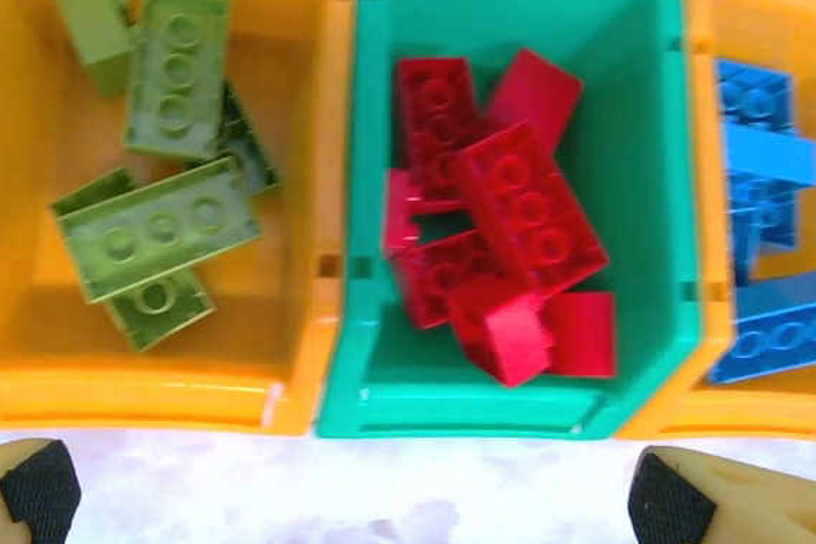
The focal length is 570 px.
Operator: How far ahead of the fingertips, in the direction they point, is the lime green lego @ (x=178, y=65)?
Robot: Along the tool axis, the lime green lego @ (x=178, y=65) sits beyond the tool tip by 147mm.
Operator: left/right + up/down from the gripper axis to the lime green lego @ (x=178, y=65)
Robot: To center the lime green lego @ (x=178, y=65) on the tool axis, the gripper moves 63mm left and 47mm up.
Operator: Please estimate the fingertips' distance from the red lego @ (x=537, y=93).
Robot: The red lego @ (x=537, y=93) is located 194mm from the end effector's fingertips.
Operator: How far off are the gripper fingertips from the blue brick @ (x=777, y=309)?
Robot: The blue brick @ (x=777, y=309) lies roughly 206mm from the fingertips.
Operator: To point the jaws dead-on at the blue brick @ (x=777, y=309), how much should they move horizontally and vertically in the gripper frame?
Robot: The sideways and vertical offset from the gripper's axis to the blue brick @ (x=777, y=309) is 164mm right and 38mm down.
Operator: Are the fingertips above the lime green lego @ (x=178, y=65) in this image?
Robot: No.
